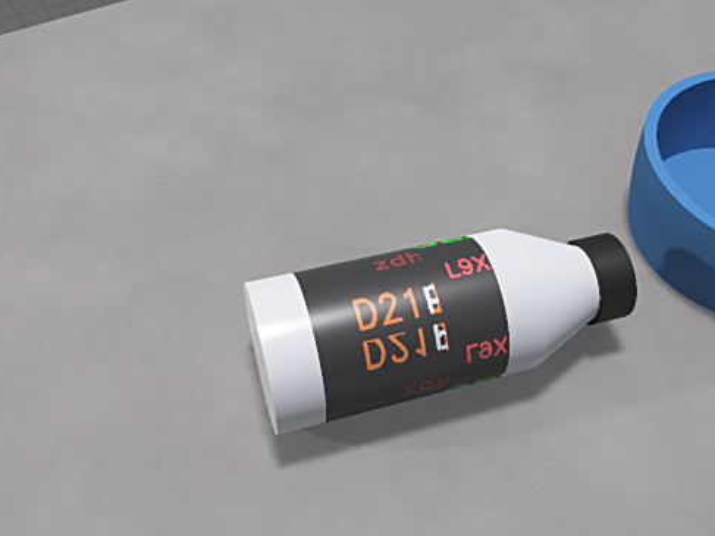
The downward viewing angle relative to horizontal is 51 deg.
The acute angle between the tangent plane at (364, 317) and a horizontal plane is 22 deg.
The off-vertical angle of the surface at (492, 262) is 88 deg.
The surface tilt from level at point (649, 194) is 87 deg.
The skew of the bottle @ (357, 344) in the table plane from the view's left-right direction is 16 deg.
